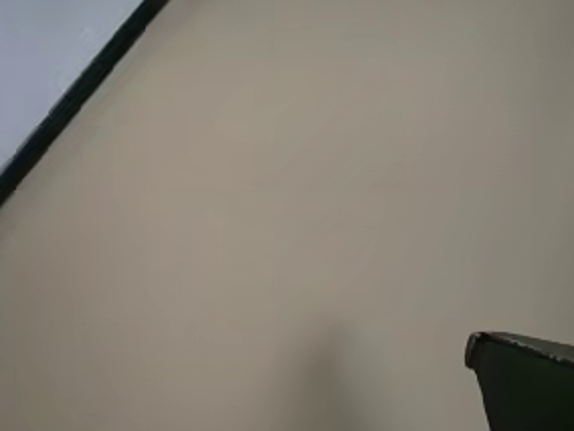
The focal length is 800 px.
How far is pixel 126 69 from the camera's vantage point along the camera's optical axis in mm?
188

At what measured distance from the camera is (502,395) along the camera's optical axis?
0.102 metres

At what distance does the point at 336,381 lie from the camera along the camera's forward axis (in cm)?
15.3

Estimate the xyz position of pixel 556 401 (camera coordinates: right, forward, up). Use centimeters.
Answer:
(2.8, 8.9, -2.0)

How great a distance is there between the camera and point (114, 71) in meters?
0.187

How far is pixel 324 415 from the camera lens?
0.486ft

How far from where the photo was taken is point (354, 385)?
15.3cm

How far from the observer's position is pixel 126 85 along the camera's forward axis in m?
0.185

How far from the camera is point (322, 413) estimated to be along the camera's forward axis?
0.148 metres

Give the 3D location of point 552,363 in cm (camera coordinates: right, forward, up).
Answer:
(2.8, 9.0, -1.6)

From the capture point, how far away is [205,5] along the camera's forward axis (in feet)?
0.671

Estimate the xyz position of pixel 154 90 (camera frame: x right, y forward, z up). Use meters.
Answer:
(-0.031, 0.186, 0.029)
